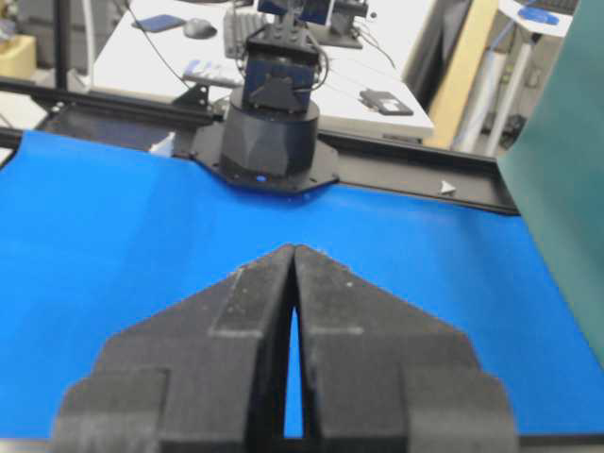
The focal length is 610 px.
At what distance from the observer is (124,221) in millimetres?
660

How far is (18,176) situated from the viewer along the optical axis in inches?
26.91

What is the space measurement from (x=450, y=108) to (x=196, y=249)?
1.941 metres

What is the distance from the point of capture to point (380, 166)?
0.873m

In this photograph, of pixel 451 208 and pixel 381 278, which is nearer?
pixel 381 278

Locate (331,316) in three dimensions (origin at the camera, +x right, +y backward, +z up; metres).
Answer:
(0.005, -0.098, -0.013)

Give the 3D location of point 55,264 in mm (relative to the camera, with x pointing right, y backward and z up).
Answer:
(-229, -578, -28)

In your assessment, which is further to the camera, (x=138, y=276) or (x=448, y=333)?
(x=138, y=276)

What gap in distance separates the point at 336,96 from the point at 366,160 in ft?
1.160

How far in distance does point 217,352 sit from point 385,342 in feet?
0.077

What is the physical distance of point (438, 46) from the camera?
2347 mm

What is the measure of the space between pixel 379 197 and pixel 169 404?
2.399ft

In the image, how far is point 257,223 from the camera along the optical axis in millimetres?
708

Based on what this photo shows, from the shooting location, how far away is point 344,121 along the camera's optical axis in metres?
1.114

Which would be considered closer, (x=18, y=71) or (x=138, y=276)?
(x=138, y=276)

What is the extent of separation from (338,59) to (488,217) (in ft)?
2.366

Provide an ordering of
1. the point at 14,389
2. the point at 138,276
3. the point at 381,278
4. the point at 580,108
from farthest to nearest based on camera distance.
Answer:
the point at 580,108 → the point at 381,278 → the point at 138,276 → the point at 14,389

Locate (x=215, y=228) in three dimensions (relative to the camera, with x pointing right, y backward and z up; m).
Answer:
(-0.092, -0.684, 0.006)

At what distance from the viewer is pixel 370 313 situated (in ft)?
0.325

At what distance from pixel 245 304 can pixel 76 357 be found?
43.0 centimetres

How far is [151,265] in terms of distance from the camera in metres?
0.610

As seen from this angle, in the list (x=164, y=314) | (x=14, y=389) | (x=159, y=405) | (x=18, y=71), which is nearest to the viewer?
(x=159, y=405)

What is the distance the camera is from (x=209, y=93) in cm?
99.2
